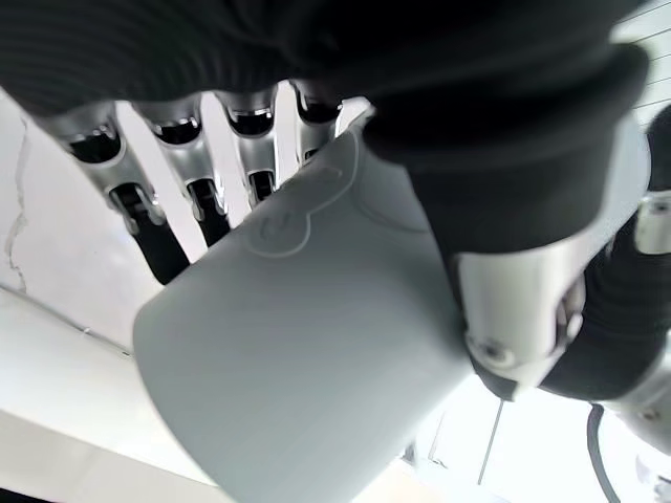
1. Depth of the surface at column 500, row 334 from the viewer? Measure in millimetres. Just the number.
88
2. For this image, determine the depth of the surface at column 222, row 280. Measure in millimetres. Just the number.
99
3. Let me know the depth of the surface at column 464, row 192. Measure in millimetres. Just the number.
60
4. Check which of the surface at column 189, row 147 and the surface at column 210, row 406 is farther from the camera.
surface at column 189, row 147
5. Find the depth of the surface at column 451, row 294. Measure in millimetres. Just the number.
98
